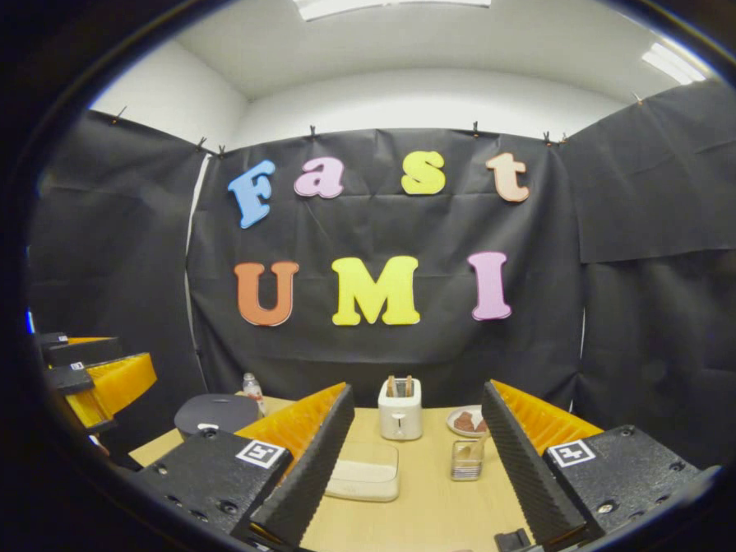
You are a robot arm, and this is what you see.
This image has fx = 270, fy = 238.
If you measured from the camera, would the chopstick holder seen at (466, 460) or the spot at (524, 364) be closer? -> The chopstick holder seen at (466, 460) is closer to the camera.
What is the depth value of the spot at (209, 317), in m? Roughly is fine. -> Roughly 1.10 m from the viewpoint.
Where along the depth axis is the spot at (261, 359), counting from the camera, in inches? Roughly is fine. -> Maybe 43 in.
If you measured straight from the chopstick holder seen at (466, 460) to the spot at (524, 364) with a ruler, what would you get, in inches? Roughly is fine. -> About 28 in.
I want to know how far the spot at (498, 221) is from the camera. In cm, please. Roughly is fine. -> Roughly 109 cm from the viewpoint.
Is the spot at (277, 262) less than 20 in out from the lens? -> no
